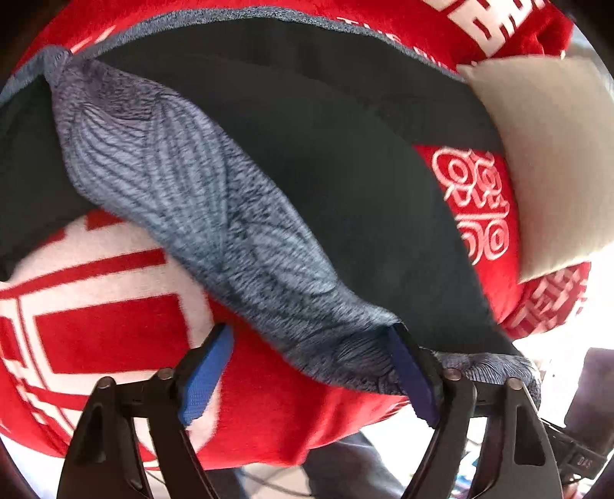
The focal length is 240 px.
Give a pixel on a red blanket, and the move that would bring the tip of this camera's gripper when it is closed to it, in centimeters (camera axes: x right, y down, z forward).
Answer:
[115,326], offset (-9.6, -0.3, -4.6)

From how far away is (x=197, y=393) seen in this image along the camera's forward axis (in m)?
0.07

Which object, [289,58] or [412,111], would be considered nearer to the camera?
[289,58]

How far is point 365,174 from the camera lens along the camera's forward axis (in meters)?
0.13

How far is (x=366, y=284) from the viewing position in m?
0.13

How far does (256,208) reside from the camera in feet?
0.31

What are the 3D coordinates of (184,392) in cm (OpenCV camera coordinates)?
(-4.1, 4.3, 6.2)

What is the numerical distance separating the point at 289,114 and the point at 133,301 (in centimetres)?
12.9

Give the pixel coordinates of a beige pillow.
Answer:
[549,154]

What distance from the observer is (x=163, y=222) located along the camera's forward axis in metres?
0.09

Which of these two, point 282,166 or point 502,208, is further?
point 502,208

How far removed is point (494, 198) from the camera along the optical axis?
213 millimetres

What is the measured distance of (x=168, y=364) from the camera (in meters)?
0.10

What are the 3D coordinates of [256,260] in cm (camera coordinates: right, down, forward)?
(-2.2, -0.1, 9.8)

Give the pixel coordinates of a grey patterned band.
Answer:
[215,215]

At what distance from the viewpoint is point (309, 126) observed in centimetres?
11.9

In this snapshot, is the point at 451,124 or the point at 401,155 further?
the point at 451,124

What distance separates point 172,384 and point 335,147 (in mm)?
138

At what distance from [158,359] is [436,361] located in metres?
0.13

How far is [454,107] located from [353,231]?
227 mm
